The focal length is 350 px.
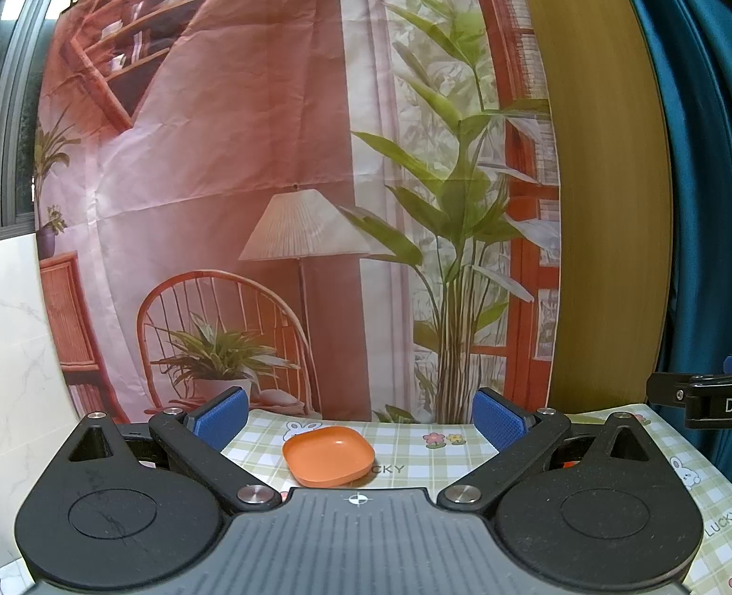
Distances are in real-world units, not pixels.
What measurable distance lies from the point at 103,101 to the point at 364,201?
0.647 m

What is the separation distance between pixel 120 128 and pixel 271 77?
1.151ft

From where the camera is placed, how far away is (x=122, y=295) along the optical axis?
629 millimetres

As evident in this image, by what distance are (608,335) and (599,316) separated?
0.176 ft

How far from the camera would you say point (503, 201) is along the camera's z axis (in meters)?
0.560

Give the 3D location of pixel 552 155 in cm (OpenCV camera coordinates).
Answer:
(33.5, -25.3, 52.0)

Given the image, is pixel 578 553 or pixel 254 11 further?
pixel 254 11

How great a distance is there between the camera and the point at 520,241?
574 mm

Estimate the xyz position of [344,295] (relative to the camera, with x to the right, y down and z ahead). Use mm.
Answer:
(-39, -4, 637)

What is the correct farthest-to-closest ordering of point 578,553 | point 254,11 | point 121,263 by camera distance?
point 121,263, point 254,11, point 578,553

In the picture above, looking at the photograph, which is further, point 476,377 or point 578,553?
point 476,377

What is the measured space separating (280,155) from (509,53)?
0.463 metres

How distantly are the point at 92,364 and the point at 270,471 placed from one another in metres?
0.556

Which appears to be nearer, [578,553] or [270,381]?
[578,553]

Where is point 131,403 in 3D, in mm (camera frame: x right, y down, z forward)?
(-600, 273, 713)

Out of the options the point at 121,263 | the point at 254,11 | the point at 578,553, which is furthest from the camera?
the point at 121,263

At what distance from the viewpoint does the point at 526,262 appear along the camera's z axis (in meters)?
0.583

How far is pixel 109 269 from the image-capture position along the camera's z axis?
1.999ft

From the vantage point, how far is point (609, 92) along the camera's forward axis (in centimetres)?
44.4

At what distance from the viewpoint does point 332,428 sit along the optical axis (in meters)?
0.602

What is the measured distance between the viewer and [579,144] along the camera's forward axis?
506 mm

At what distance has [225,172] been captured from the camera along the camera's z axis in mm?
570

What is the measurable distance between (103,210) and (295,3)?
0.579 metres
